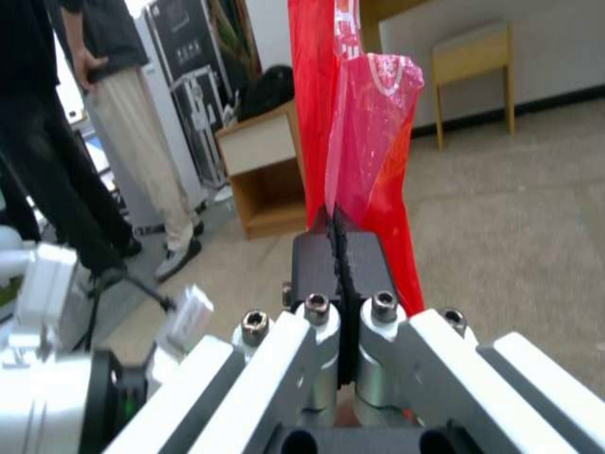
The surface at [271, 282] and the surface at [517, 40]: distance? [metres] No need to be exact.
Approximately 1.6 m
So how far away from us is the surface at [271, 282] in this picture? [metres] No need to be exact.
Approximately 1.2 m
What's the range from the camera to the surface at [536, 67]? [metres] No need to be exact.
Approximately 1.6 m
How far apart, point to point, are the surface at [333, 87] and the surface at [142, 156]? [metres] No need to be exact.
Approximately 1.5 m
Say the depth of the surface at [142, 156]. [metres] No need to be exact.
Approximately 1.4 m
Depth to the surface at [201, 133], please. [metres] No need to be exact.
Approximately 2.2 m
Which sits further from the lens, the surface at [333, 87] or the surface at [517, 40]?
The surface at [517, 40]
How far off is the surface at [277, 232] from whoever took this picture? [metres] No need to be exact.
Approximately 1.5 m
